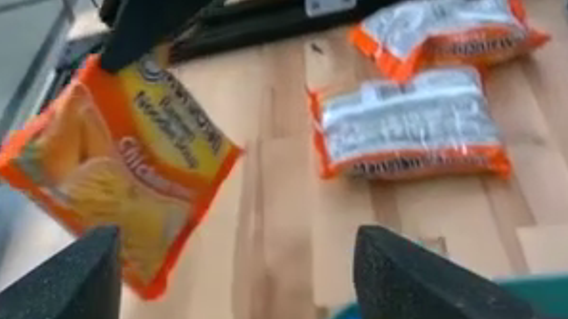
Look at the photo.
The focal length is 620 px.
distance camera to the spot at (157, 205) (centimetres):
34
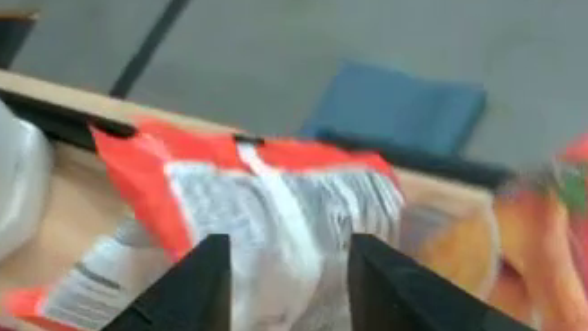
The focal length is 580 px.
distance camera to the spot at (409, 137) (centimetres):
128
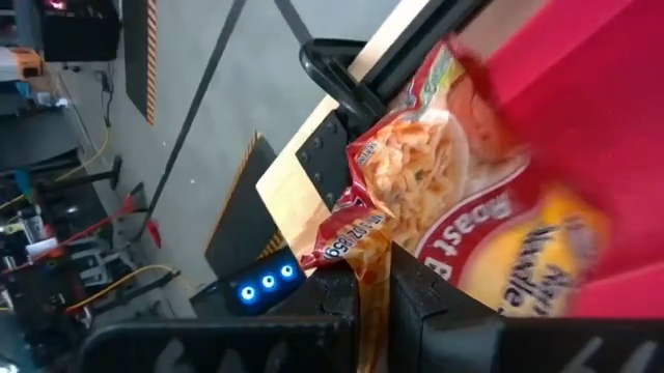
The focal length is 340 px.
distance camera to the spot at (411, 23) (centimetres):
20
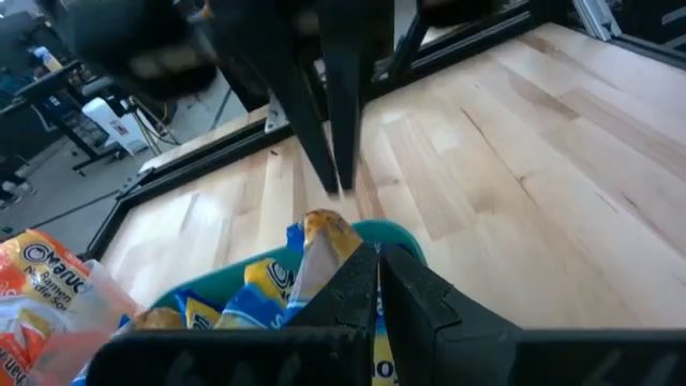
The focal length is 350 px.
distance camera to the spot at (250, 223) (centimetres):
42
